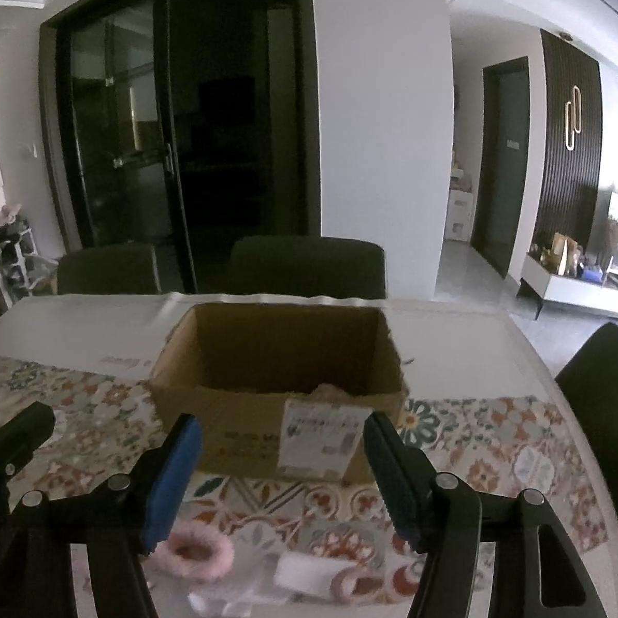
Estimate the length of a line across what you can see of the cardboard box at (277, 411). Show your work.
True size ≈ 20.1 cm
Opposite edges: (277, 478), (279, 304)
Size in pixels = √((279 − 277)² + (478 − 304)²) = 174 px
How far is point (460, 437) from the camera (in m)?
0.37
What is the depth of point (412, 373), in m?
0.48
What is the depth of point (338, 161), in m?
1.22
